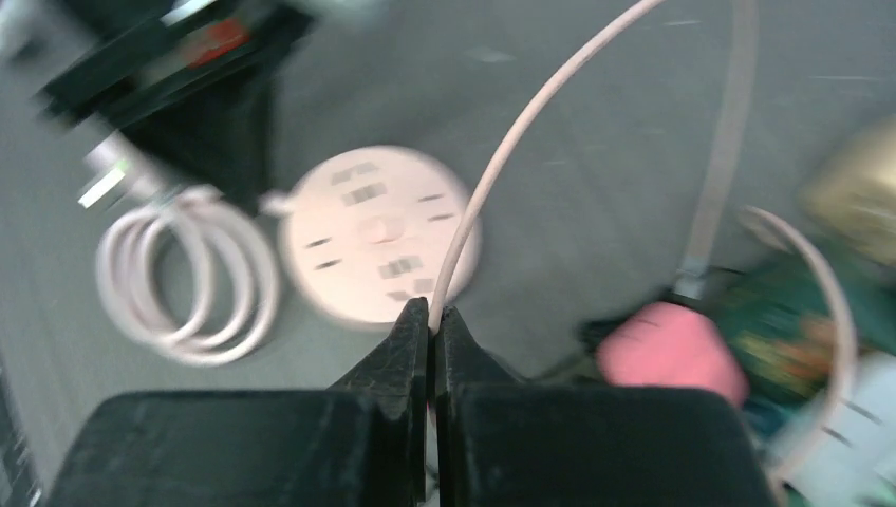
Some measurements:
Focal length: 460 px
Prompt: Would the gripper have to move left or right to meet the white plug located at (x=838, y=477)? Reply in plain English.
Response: The lateral correction needed for the white plug located at (x=838, y=477) is to the right.

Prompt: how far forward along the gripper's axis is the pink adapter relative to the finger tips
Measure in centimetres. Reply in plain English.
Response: The fingertips would draw level with the pink adapter after a forward move of 3.0 cm.

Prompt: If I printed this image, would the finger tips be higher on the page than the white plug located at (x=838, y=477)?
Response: Yes.

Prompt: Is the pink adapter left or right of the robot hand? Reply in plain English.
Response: Relative to the end effector, the pink adapter falls on the right.

